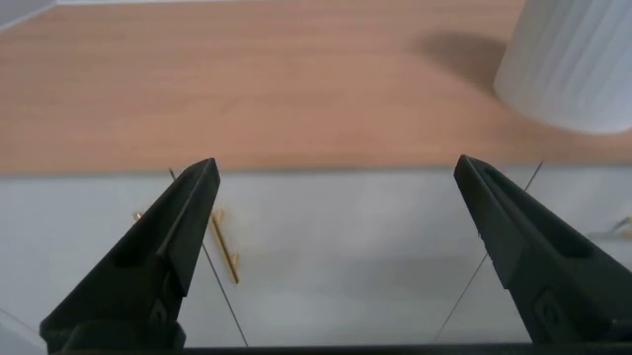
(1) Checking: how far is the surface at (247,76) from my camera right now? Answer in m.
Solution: ~0.423 m
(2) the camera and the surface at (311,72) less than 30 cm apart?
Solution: no
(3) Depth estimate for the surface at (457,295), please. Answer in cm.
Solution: ~54.9 cm
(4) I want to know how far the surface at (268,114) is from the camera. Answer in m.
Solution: ~0.354 m
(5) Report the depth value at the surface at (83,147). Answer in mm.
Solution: ~323 mm
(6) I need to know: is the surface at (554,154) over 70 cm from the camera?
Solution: no
